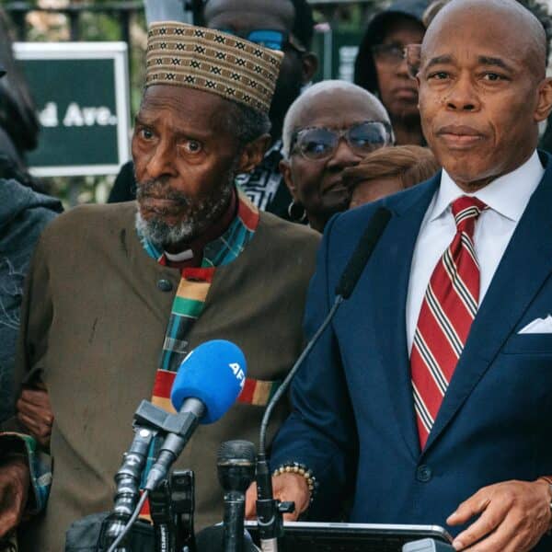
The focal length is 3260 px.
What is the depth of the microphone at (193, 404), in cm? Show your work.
Opposite edges: (225, 340), (149, 492)
True span parallel to the image plane ≈ 34.2 cm
Span in the image = √((225 − 149)² + (492 − 340)²) = 170 px
Distance = focal length × true span / span in the image = 3260 × 34.2 / 170 = 655.8 cm
